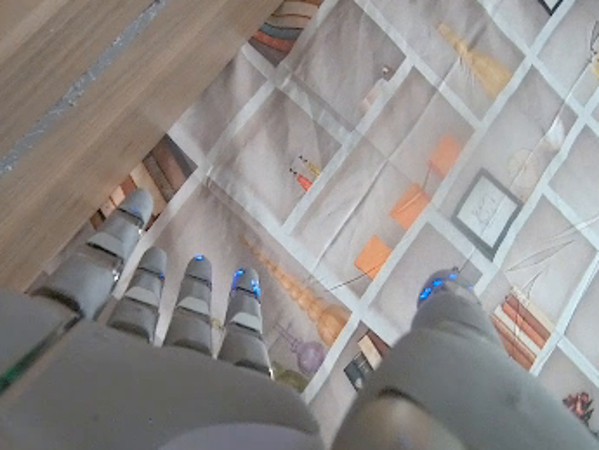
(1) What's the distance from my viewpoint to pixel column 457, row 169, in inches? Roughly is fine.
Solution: Approximately 26 inches.
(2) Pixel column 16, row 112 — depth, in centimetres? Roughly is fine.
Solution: 22 centimetres.
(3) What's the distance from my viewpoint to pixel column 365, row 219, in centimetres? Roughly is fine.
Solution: Its depth is about 62 centimetres.
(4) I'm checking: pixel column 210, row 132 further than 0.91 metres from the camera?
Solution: no
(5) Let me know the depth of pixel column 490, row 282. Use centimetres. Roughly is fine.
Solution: Around 67 centimetres.
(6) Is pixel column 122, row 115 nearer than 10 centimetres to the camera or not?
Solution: no
